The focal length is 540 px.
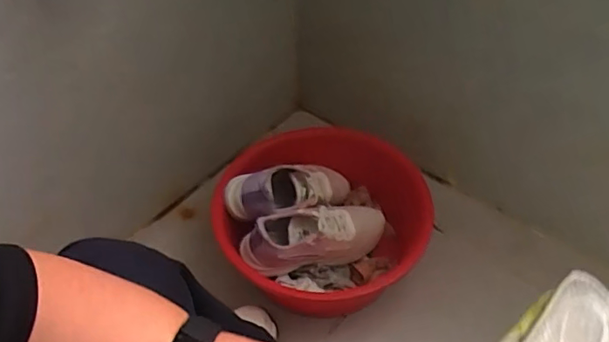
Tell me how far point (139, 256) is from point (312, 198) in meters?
0.476

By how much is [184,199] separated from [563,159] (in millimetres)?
688

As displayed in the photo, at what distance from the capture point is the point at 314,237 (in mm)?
815

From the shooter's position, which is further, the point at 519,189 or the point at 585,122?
the point at 519,189

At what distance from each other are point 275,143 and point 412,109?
293 millimetres

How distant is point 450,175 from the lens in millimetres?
1054

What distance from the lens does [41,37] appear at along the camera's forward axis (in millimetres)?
655

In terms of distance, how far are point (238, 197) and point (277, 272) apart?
0.444ft

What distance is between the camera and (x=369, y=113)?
112.5cm

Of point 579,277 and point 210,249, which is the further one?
point 210,249

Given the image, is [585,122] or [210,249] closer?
[585,122]

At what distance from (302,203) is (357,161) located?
137mm

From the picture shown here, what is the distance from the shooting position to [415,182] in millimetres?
875

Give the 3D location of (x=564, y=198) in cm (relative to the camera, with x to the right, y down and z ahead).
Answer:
(46.1, 4.9, 96.1)

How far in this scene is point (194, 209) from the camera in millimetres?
1030

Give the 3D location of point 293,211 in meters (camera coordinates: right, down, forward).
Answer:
(-0.017, 0.063, 0.841)

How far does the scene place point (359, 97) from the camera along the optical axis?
112.3 cm

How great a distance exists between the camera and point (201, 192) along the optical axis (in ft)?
3.448

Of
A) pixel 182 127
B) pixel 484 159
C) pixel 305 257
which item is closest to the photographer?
pixel 305 257

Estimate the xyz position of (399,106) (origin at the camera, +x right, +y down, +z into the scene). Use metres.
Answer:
(0.189, -0.130, 1.082)

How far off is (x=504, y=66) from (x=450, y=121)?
15.3 centimetres

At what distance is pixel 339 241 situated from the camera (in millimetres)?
848

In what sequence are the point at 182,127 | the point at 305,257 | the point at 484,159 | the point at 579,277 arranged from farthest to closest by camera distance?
1. the point at 484,159
2. the point at 182,127
3. the point at 305,257
4. the point at 579,277
